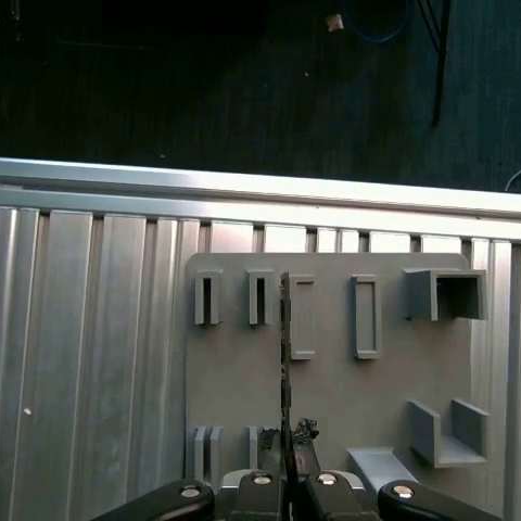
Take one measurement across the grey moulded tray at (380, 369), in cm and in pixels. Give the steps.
Physical size ≈ 20.4 cm
Edge pixels: (187, 376), (469, 375)
Apparent size = √((469 − 187)² + (376 − 375)²) = 282 px
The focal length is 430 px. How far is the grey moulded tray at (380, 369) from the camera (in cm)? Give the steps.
Distance = focal length × physical size ÷ apparent size = 430 × 20.4 ÷ 282 = 31.1 cm
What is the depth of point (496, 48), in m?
1.175
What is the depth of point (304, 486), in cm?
11.0
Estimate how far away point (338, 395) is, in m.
0.306
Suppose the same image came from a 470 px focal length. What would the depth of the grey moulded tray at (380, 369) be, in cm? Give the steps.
Distance = focal length × physical size ÷ apparent size = 470 × 20.4 ÷ 282 = 34.0 cm
